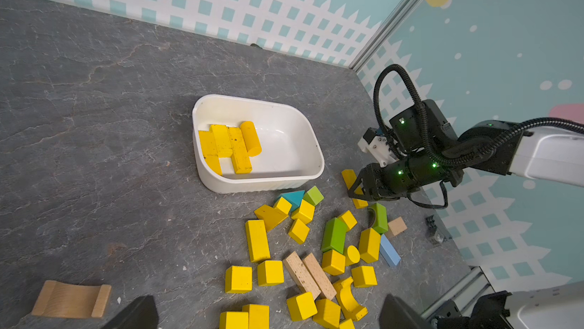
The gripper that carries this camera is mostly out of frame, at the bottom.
Are my fingertips within 30 cm of the white tray at x=290, y=161?
No.
Where is the green block at x=335, y=229 left-right relative to the gripper fingers, and how far, in centimeters? Just the number. Count right as positive.
+13.1
Please tell me the depth of the green block at x=335, y=229 as seen from the camera. Answer in centimeters. Just the number.
44.5
